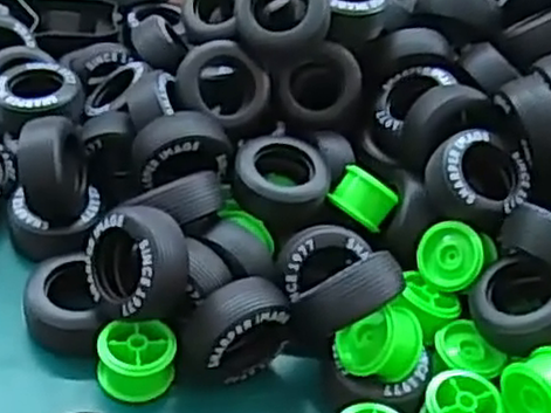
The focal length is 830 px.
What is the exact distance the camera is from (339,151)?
1.479ft

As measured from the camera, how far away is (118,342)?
1.191 feet

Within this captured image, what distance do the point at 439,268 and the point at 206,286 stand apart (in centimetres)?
12.0

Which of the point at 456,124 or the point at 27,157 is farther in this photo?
the point at 456,124

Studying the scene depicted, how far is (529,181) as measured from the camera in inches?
16.19

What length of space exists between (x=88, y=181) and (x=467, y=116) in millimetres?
206

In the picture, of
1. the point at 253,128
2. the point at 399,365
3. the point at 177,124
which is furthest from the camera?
the point at 253,128

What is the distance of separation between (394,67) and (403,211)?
93 millimetres

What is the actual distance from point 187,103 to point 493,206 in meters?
0.163

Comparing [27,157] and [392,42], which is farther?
[392,42]

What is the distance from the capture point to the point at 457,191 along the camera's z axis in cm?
39.8

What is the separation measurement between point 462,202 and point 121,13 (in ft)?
0.984

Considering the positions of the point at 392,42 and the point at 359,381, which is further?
the point at 392,42

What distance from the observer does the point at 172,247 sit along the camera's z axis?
0.354m

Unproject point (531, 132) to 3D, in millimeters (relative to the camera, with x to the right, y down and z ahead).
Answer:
(124, -36, 404)

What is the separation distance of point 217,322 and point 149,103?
132mm

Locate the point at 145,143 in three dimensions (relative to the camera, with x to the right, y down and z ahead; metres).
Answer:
(-0.065, -0.032, 0.413)

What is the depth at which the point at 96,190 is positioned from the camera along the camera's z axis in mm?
433

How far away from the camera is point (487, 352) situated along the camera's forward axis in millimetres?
393

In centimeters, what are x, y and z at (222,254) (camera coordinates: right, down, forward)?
(-2.4, 2.2, 37.8)

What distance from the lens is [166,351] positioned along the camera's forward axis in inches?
14.35

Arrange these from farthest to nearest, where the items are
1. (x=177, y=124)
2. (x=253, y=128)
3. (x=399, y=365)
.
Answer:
(x=253, y=128), (x=177, y=124), (x=399, y=365)

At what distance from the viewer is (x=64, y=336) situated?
0.377 m
